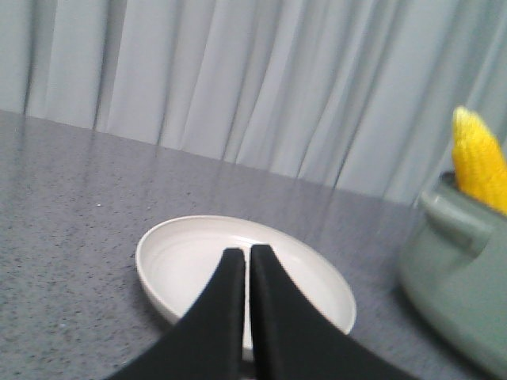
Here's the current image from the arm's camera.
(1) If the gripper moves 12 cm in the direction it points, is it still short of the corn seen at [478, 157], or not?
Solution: Yep
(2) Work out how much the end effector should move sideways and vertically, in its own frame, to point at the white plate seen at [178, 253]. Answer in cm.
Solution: left 6.2 and down 13.9
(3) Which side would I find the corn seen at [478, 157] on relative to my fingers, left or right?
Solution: right
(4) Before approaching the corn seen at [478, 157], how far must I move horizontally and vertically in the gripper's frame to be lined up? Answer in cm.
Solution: right 22.3 and down 5.2
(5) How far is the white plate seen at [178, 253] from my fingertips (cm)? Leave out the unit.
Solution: 26.9
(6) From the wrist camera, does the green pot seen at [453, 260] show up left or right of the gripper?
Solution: right
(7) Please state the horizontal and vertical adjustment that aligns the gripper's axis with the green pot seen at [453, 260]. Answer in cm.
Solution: right 19.0 and down 13.4
